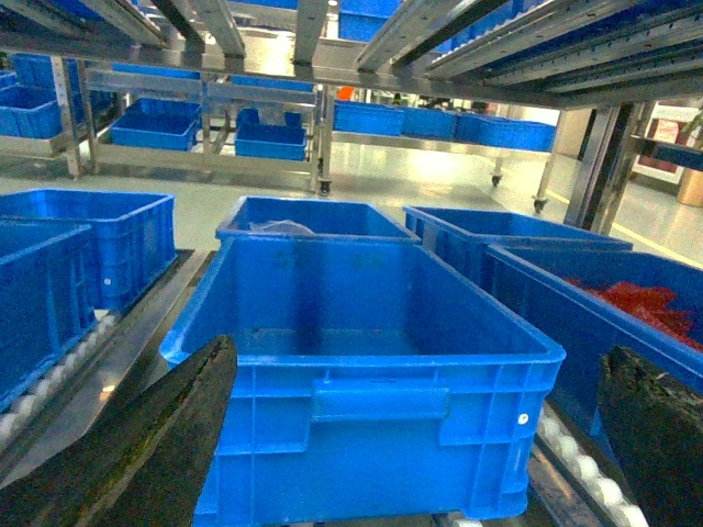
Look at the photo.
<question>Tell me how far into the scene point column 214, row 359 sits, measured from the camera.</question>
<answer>9.0 centimetres.</answer>
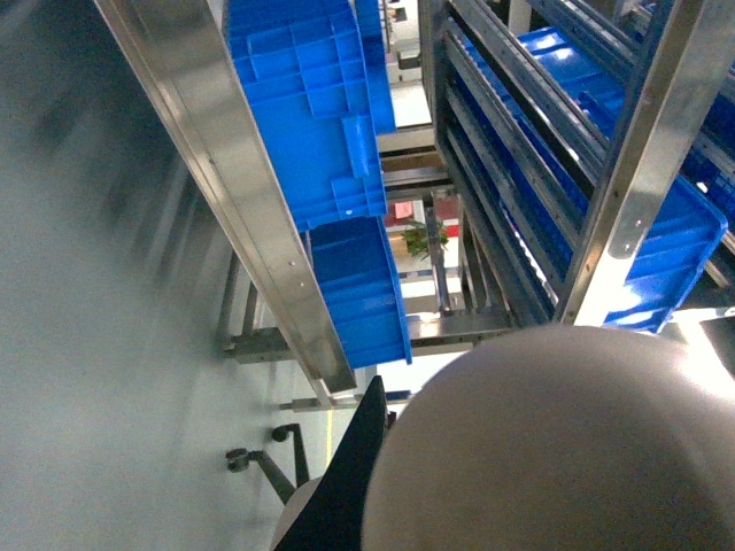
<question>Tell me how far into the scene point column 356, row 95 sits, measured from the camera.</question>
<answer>57.7 centimetres.</answer>
